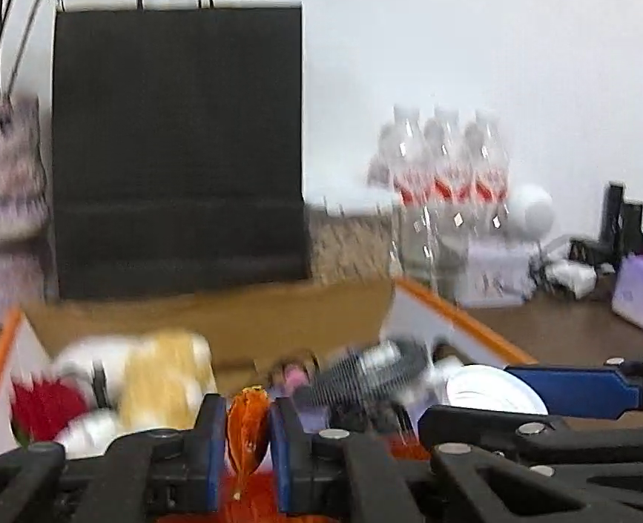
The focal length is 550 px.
From this vantage point, how far off is the point at (x=125, y=336)?
1) 90.9cm
2) 42.0cm
2
Ranking the point at (x=159, y=306) and the point at (x=340, y=47) by distance from the camera, which comes out farther?
1) the point at (x=159, y=306)
2) the point at (x=340, y=47)
2
Compare the depth of the point at (x=153, y=237) and the point at (x=418, y=23); which is closer to the camera?
1) the point at (x=418, y=23)
2) the point at (x=153, y=237)
2
Check: the point at (x=318, y=471) nearer than 7cm to camera?
1) Yes
2) No
2
how far away is the point at (x=343, y=164) from the camera in this shot
1) 335.6cm
2) 70.2cm
3) 153.5cm
2
